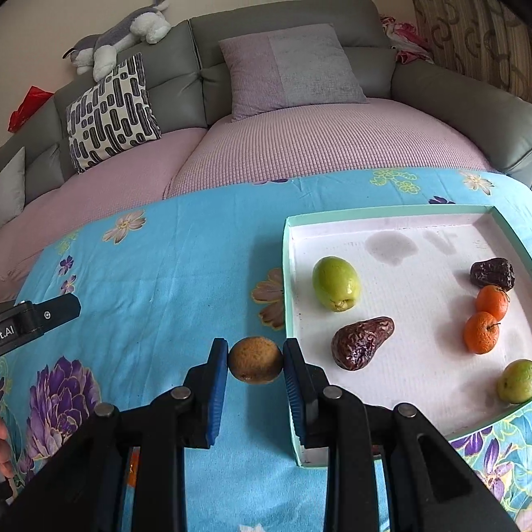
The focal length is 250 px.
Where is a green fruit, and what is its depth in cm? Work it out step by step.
Location: (336, 283)
Edge pixels: (326, 257), (345, 310)
Size in pixels = √((345 - 326)² + (310 - 257)²) = 56 px
Actual size ≈ 4.6 cm
Distance from the camera = focal length · actual size / size in pixels = 250 · 4.6 / 56 = 20.5 cm
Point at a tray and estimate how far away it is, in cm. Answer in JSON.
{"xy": [411, 255], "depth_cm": 22.4}
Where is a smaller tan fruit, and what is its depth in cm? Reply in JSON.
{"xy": [254, 357], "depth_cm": 11.1}
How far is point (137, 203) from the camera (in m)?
0.481
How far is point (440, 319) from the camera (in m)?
0.177
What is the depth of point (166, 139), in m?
0.703
